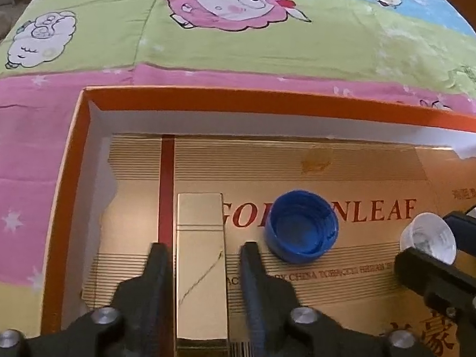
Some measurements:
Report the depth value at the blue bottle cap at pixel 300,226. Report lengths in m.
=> About 0.135 m
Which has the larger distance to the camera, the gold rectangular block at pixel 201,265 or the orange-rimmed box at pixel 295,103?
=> The orange-rimmed box
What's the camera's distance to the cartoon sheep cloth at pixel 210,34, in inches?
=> About 8.6 in
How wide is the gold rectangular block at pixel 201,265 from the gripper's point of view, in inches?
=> About 0.7 in
